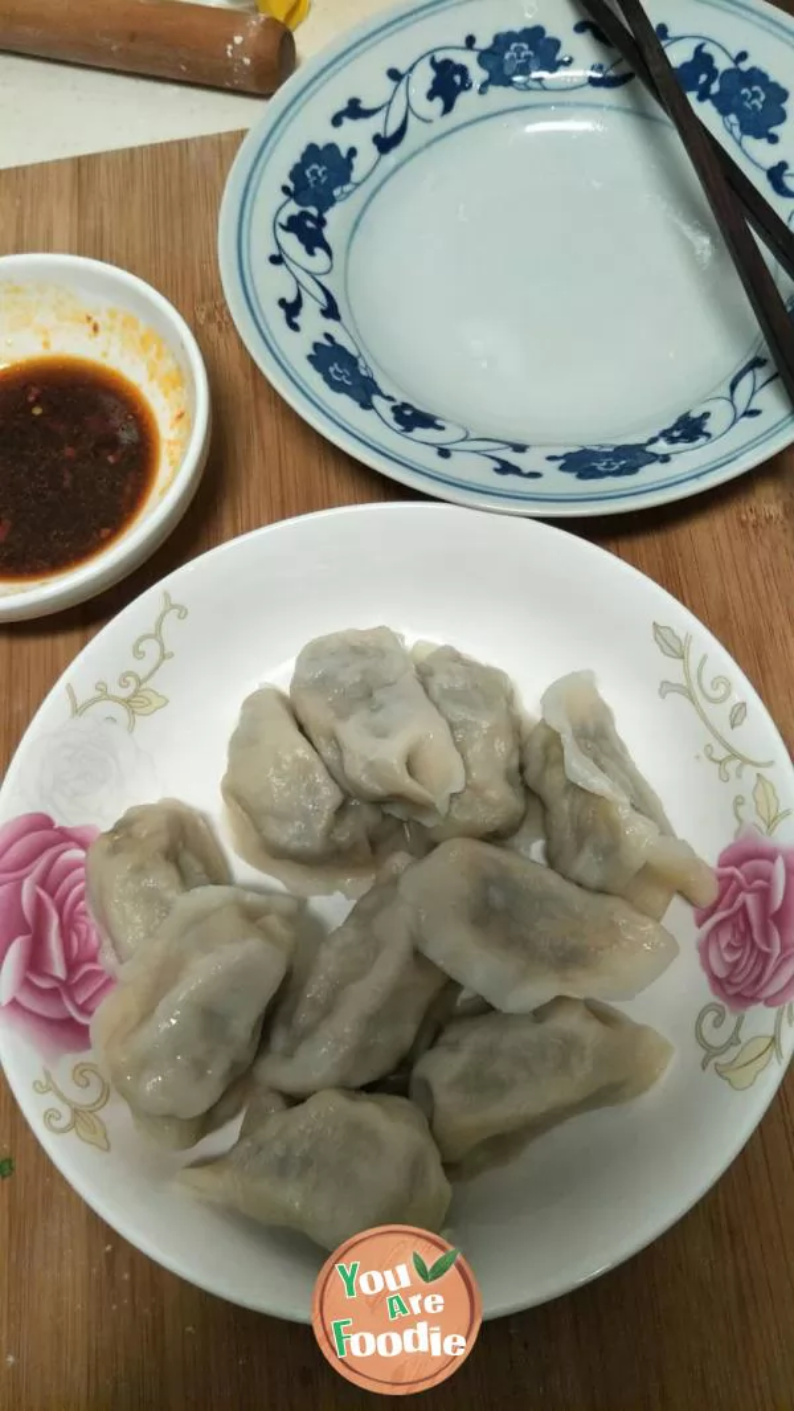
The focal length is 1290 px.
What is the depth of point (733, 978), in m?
0.33
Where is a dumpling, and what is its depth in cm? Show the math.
Pixel: (527, 928)
Edges: (400, 890), (662, 970)
Span in pixels = √((662 - 400)² + (970 - 890)²) = 274 px
True span ≈ 7.3 cm
Distance = focal length · true span / span in pixels = 1290 · 7.3 / 274 = 34.4 cm
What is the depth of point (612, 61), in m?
0.47
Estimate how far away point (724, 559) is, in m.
0.41
